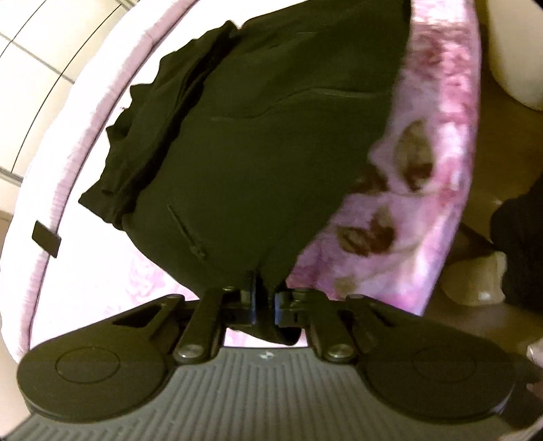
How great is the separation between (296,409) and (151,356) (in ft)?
0.135

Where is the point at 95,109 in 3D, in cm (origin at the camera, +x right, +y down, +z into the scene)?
(-58.3, -37.2, 64.3)

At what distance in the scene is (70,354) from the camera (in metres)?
0.048

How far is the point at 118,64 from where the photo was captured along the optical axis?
68.3 centimetres

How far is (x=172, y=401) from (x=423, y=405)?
5.6cm

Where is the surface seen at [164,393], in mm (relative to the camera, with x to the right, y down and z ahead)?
(-25, 41, 46)

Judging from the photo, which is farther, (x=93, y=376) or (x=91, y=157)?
(x=91, y=157)

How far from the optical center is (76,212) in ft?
1.877

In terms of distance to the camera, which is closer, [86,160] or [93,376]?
[93,376]

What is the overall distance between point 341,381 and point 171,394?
1.61 inches

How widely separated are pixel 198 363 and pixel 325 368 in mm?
34

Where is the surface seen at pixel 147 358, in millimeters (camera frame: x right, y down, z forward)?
(-34, 38, 56)

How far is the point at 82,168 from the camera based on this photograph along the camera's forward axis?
2.130 ft

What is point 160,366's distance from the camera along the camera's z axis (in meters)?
0.055

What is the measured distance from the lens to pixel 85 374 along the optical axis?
0.142 ft

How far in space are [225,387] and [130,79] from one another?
3.335 feet

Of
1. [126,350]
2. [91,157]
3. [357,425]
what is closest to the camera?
[357,425]

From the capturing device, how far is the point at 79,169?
63.1 cm

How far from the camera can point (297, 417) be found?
0.042m

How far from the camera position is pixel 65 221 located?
2.011 feet

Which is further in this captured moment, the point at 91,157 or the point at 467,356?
the point at 91,157

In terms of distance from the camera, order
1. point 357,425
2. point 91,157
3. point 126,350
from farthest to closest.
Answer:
point 91,157 → point 126,350 → point 357,425

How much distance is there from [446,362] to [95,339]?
102 millimetres
